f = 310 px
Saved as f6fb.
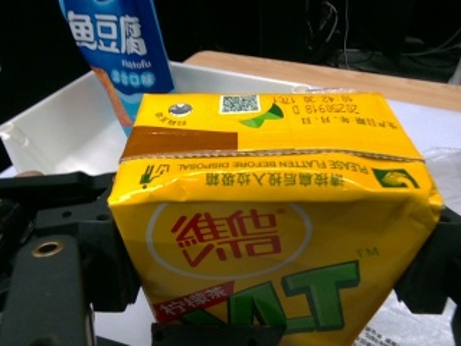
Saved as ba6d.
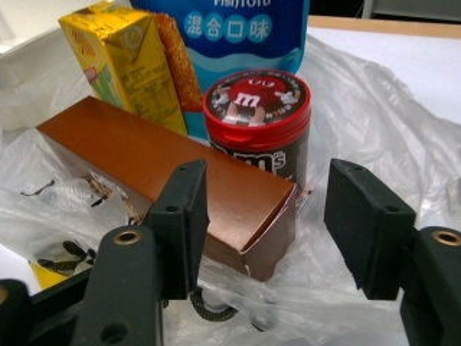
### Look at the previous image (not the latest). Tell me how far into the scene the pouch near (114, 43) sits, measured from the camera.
The camera is 320 mm from the pouch near (114, 43).

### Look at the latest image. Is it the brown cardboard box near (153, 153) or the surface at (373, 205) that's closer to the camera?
The surface at (373, 205) is the nearer one.

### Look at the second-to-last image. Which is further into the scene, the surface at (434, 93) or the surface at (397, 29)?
The surface at (397, 29) lies farther out.

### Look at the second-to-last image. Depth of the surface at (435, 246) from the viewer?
About 70 mm from the camera.

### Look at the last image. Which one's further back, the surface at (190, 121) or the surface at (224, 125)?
The surface at (190, 121) is more distant.

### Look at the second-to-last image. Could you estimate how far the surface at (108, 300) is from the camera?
About 76 mm.

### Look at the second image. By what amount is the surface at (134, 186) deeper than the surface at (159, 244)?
About 98 mm.

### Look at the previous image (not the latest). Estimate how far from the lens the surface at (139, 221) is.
Estimated at 65 mm.

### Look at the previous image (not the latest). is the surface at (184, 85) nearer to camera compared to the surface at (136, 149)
No.

